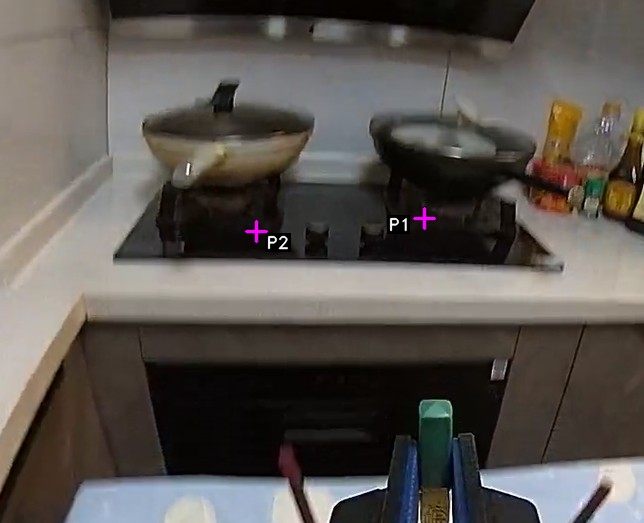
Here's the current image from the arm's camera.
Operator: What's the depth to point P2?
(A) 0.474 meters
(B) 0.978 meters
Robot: (B) 0.978 meters
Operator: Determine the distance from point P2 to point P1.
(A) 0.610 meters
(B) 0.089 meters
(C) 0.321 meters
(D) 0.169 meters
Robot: (C) 0.321 meters
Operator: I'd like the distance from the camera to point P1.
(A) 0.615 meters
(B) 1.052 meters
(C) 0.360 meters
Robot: (B) 1.052 meters
